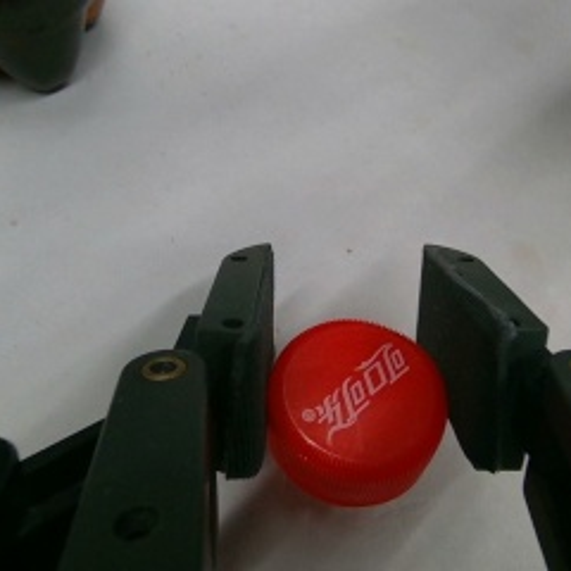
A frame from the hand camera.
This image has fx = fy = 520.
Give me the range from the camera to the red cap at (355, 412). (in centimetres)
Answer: 8.4 cm
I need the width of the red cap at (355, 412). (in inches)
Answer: 1.2 in
